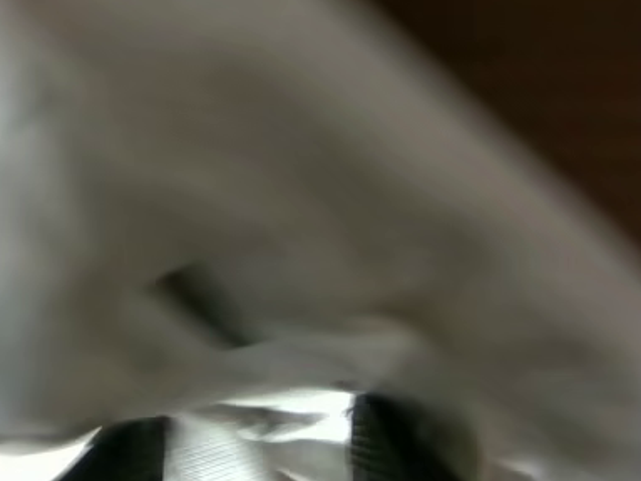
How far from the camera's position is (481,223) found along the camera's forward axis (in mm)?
85

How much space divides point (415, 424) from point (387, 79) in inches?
2.39

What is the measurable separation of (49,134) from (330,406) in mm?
67

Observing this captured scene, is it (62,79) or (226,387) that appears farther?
(226,387)

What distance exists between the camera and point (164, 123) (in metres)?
0.080

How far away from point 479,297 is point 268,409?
43mm

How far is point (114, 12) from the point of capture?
7.3 cm

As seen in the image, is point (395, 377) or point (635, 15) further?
point (395, 377)

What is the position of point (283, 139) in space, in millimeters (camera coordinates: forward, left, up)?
(81, 6, 15)

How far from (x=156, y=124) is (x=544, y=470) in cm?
9.2

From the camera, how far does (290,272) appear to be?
9.0cm

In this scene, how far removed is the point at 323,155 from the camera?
0.082 meters

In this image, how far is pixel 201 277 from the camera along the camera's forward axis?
0.298 feet

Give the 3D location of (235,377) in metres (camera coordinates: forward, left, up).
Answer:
(0.098, 0.016, -0.025)

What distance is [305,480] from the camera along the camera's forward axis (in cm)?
11.1

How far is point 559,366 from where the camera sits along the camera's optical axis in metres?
0.095

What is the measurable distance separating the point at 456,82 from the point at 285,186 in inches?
1.12

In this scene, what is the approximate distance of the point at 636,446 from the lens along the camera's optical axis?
101mm

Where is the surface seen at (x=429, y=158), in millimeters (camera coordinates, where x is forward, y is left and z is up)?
(82, -16, 12)

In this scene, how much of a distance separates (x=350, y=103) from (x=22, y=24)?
49 mm

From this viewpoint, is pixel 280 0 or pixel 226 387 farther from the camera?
pixel 226 387
